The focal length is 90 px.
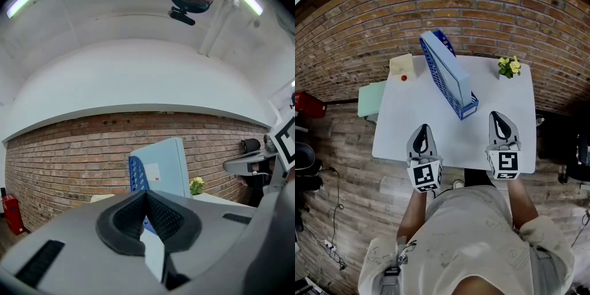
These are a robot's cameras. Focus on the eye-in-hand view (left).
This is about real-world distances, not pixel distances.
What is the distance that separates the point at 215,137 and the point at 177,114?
0.454 metres

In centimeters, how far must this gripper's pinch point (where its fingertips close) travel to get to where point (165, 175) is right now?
14.4

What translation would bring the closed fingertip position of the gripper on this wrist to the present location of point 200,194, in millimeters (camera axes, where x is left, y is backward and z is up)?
(-297, -311, -217)

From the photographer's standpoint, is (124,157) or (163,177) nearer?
(163,177)

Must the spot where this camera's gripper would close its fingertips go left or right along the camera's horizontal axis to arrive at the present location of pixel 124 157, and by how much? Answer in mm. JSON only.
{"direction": "left", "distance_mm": 176}

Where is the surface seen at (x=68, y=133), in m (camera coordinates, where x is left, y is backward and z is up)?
(0.700, -0.607, 0.126)

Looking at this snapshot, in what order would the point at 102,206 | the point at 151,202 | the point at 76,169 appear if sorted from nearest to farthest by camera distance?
the point at 102,206, the point at 151,202, the point at 76,169

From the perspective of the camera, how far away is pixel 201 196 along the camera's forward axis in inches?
16.61

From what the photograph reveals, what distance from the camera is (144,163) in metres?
0.310

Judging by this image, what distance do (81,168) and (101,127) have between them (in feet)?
1.188

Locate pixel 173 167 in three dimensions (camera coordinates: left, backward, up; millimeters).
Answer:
(-71, -226, -55)

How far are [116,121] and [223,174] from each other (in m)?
1.090

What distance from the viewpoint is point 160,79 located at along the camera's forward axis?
619 millimetres

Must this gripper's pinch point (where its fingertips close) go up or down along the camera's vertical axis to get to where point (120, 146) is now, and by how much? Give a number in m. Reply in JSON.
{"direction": "up", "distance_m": 0.065}

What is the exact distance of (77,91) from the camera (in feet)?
1.773

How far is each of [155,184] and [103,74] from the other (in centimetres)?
93.8

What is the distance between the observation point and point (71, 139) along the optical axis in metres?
0.599

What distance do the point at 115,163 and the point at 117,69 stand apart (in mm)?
845

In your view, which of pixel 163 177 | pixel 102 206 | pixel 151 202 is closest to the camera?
pixel 102 206

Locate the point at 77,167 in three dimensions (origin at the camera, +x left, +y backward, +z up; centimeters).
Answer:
(54.1, -55.7, -15.8)

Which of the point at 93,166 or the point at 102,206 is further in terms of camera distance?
the point at 93,166

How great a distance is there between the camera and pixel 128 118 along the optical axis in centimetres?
67.8

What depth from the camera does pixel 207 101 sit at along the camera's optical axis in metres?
0.622

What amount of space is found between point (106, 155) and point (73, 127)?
429 mm

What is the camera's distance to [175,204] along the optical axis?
2.70 inches

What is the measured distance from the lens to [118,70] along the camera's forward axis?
2.011 ft

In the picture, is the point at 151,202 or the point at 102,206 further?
the point at 151,202
